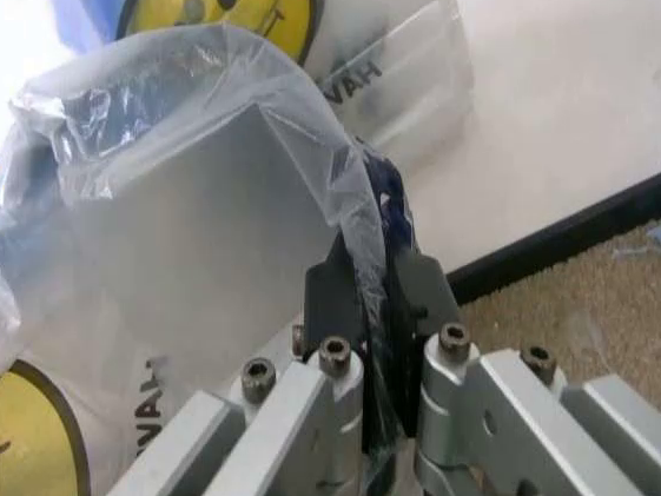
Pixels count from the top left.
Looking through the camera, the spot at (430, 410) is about 91 millimeters away.
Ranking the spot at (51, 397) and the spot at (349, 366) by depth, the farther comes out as the spot at (51, 397).
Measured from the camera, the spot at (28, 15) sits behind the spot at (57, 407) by 125 millimeters.
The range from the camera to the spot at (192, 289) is 159 millimeters.
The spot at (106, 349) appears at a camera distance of 172 millimeters.
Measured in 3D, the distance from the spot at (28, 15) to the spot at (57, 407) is 258 millimeters.
